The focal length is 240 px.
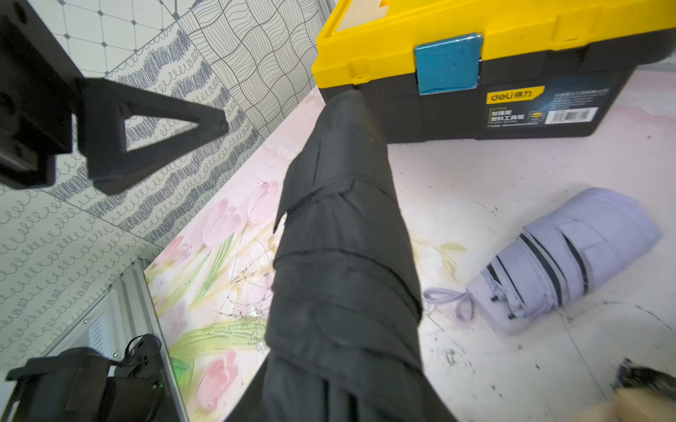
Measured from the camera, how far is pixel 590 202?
9.08 inches

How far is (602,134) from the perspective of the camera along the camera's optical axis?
0.968 ft

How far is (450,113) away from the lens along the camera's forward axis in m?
0.328

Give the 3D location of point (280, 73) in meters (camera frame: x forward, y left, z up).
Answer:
(0.616, 0.140, 0.323)

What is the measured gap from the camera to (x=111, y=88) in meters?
0.143

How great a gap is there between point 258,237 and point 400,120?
12.00 inches

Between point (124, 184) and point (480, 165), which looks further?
point (480, 165)

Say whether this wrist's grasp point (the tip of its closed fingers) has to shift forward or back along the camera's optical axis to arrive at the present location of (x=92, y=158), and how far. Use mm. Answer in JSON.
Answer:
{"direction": "forward", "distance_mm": 37}

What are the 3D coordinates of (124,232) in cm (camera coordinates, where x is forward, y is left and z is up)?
(50.6, 45.2, -5.3)

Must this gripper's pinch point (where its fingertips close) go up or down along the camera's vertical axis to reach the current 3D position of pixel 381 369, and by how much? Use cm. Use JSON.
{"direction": "up", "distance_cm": 1.9}

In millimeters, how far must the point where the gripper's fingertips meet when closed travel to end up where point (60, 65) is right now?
186

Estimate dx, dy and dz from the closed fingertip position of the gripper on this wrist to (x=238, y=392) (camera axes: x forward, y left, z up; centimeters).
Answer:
(20.6, 12.4, -17.1)

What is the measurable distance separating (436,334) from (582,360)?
0.385 feet

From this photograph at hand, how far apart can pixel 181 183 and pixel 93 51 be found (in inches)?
9.86

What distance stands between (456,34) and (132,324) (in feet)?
2.135

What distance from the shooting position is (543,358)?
0.215 meters

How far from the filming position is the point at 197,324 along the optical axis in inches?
15.04

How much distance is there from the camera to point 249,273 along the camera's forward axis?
1.296 ft

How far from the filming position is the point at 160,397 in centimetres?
32.5

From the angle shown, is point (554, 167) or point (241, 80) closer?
point (554, 167)

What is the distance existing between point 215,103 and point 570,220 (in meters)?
0.628

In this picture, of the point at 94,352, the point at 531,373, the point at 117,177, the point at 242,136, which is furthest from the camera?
the point at 242,136

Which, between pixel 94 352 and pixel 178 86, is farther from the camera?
pixel 178 86

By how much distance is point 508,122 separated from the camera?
12.26 inches

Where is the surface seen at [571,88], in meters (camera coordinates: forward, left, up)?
(0.256, -0.257, 0.119)

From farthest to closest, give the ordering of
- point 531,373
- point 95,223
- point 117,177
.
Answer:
point 95,223 → point 531,373 → point 117,177

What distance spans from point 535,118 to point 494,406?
11.93 inches
